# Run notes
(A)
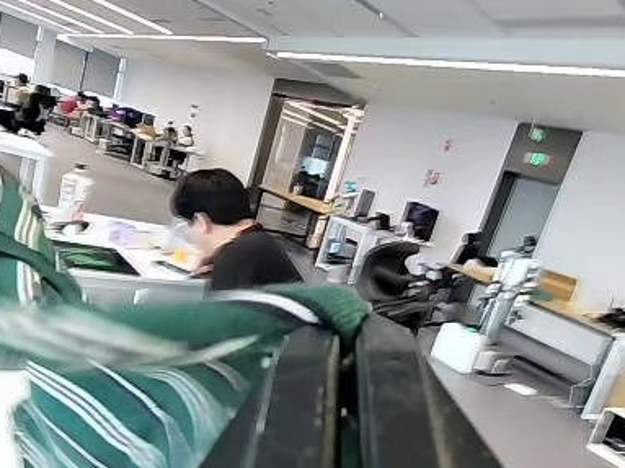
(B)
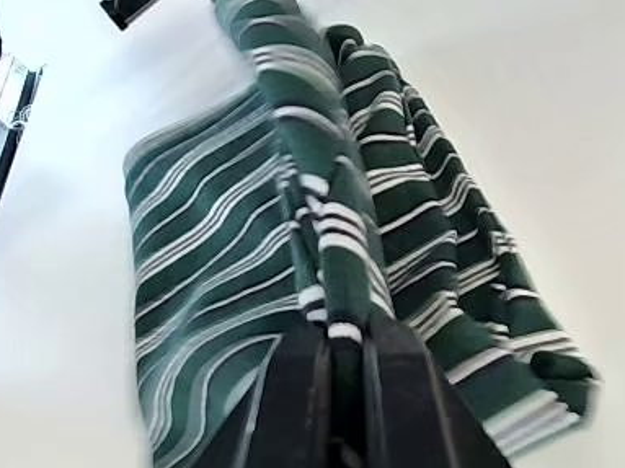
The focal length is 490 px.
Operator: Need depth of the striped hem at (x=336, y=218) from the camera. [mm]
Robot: About 102 mm
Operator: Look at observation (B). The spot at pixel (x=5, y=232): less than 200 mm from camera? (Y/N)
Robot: N
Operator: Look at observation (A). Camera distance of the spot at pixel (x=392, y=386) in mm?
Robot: About 67 mm
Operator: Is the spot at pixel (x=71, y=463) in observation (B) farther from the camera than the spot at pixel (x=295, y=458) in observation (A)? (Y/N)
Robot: Y
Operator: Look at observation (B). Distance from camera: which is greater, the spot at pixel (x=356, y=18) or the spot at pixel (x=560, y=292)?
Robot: The spot at pixel (x=356, y=18)
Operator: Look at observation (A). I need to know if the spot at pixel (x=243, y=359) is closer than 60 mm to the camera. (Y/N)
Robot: N
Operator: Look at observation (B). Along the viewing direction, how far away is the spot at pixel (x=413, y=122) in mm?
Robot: About 235 mm
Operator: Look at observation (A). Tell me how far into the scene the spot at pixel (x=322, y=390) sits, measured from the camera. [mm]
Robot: About 68 mm
